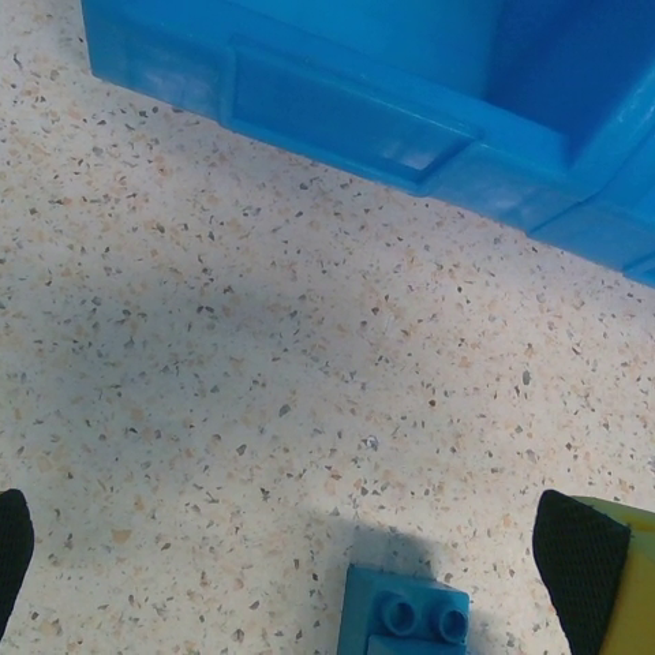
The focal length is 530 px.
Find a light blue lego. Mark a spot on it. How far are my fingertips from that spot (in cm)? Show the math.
Where the fingertips would meet: pixel (282, 521), depth ≈ 9.3 cm
Light blue lego: pixel (395, 614), depth ≈ 14.8 cm
Forward = object depth − fingertip depth = 14.8 − 9.3 = 5.5 cm
Right of the fingertips ≈ 3.2 cm
Down from the fingertips ≈ 4.7 cm
Total distance = √(forward² + right² + down²) = √(5.5² + 3.2² + 4.7²) = 7.9 cm
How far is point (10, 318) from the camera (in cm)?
16.1
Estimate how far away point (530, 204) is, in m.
0.166
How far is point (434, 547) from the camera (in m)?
0.176
